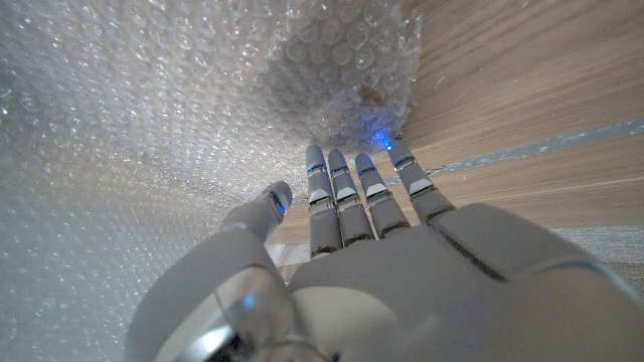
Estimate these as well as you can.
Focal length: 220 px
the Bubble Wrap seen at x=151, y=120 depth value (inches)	6.5
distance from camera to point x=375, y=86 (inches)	4.8
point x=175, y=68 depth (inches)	4.9
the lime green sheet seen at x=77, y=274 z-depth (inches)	Lime green sheet not found
